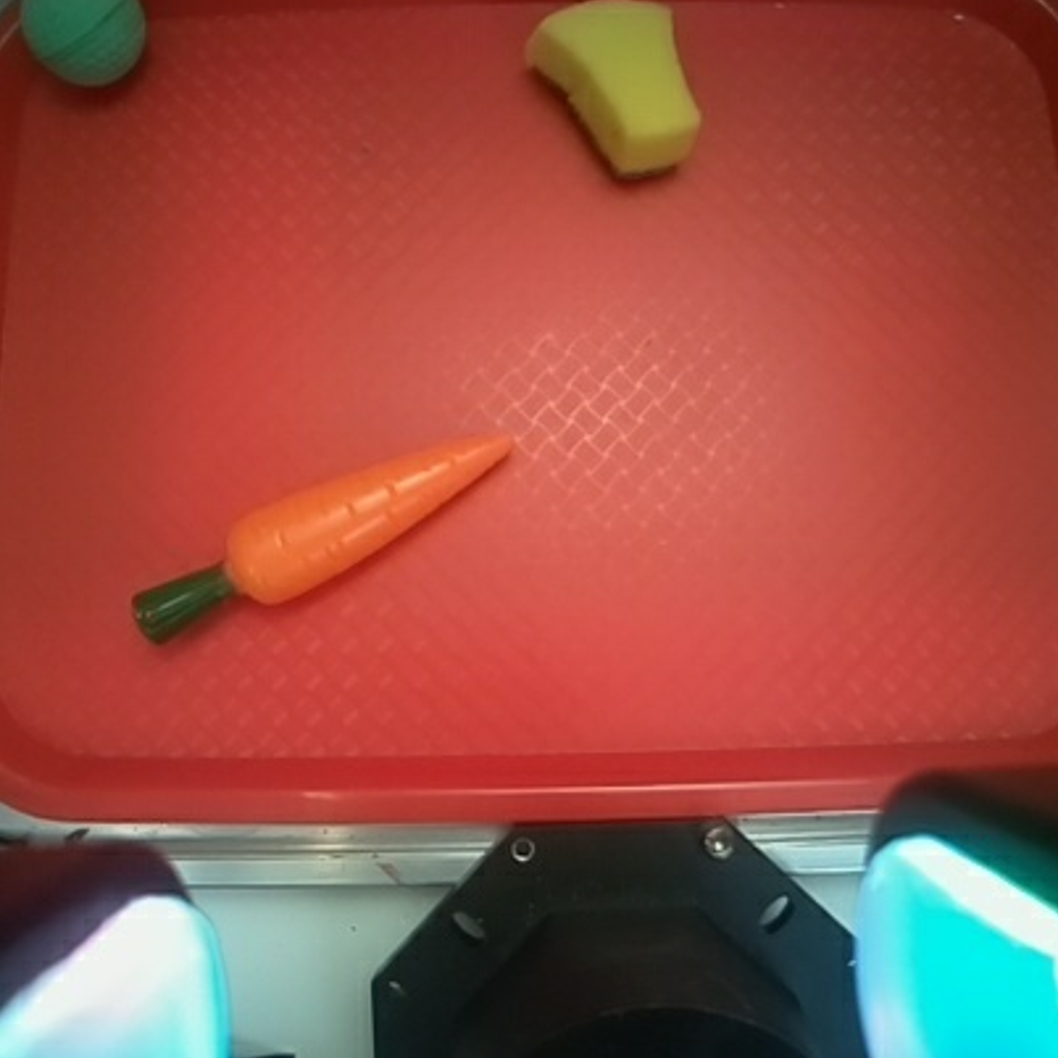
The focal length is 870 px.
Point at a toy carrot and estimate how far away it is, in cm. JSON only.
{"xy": [335, 527], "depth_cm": 27.4}
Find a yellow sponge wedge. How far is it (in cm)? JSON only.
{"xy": [619, 82], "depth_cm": 28.6}
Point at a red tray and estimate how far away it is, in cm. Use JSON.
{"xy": [856, 567], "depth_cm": 29.5}
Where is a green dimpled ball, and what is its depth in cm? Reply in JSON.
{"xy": [82, 22], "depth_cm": 27.7}
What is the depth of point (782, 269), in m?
0.30
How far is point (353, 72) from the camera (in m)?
0.30
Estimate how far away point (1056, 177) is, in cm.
30.8
